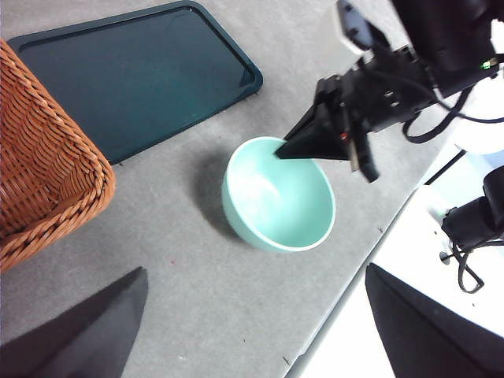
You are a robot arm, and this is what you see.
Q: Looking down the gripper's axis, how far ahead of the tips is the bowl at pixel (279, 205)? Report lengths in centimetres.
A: Estimated 27.2 cm.
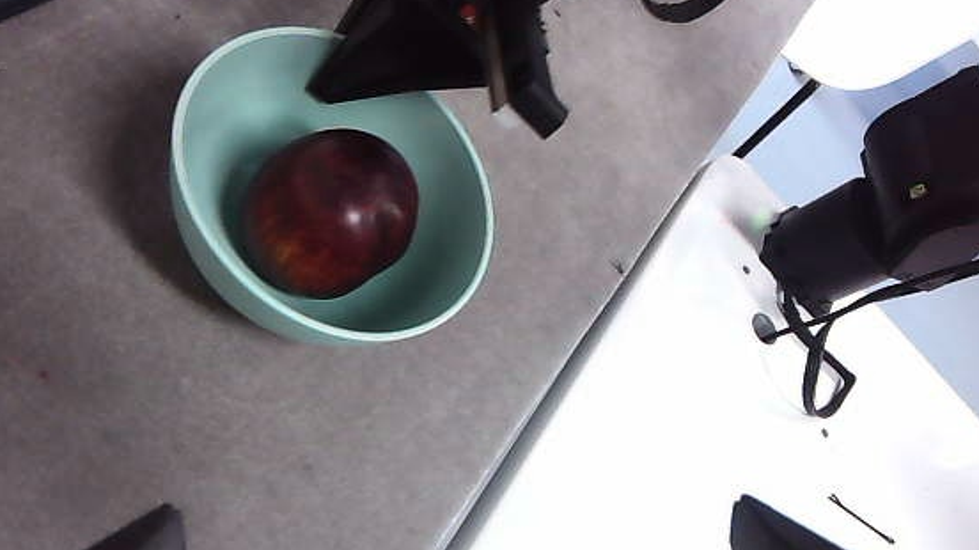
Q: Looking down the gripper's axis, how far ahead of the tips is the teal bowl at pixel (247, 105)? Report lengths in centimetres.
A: Estimated 22.1 cm.
